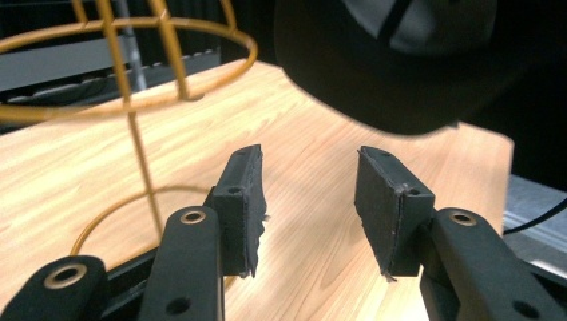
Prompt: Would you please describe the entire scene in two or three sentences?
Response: A pair of black gripper jaws extends from the bottom of the view over a table with a light wood-grain surface. A yellow wire structure with rounded loops stands on the left, and a large black object with a curved edge and a greyish area fills much of the upper right. The background beyond the table is mostly dark.

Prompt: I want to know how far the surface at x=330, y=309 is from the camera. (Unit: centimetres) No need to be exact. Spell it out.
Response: twenty-four centimetres

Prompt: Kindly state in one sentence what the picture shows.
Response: The picture shows two black gripper fingers over a light wooden tabletop, with a yellow wire structure on the left and a dark, curved object above.

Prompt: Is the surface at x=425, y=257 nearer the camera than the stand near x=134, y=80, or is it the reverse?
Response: the surface at x=425, y=257

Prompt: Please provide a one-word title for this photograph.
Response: Gripper

